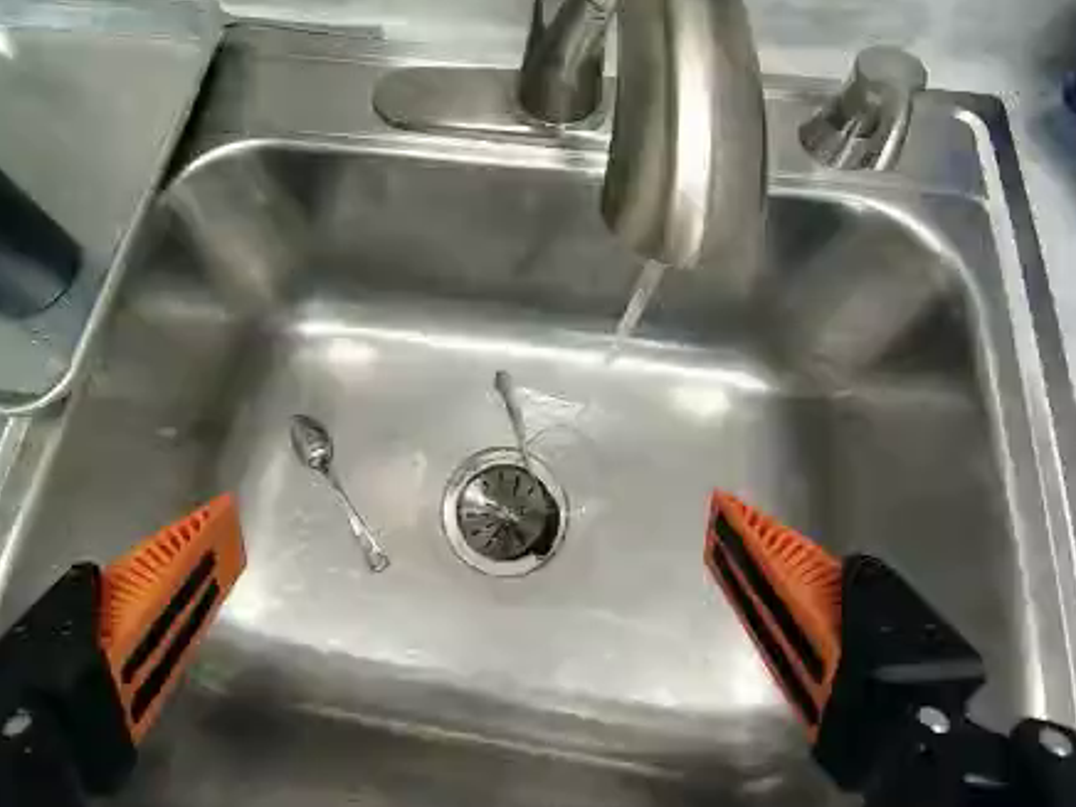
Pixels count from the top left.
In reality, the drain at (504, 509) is 11.1 cm wide.
